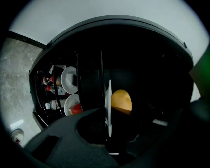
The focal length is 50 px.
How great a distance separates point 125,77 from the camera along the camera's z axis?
0.32 m

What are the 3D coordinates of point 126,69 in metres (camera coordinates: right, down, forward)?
(0.143, -0.095, 0.316)

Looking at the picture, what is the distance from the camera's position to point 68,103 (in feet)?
0.68

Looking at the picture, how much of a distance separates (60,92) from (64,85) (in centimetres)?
17.7

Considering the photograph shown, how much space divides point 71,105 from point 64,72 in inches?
7.18

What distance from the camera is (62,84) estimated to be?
18.1cm

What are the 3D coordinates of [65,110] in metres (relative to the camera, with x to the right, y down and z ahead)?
(-0.193, 0.131, 0.182)

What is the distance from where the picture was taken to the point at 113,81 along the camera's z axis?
0.33 m

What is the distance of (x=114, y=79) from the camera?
32.5 cm

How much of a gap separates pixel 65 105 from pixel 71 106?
41 mm

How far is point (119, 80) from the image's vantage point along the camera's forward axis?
324 mm

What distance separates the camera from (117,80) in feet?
1.06

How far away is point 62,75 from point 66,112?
7.02 inches

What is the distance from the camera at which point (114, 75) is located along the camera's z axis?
1.065 feet

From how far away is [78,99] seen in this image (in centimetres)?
26.2

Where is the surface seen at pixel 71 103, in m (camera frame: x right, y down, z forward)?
(-0.188, 0.113, 0.232)

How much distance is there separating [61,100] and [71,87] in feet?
0.60
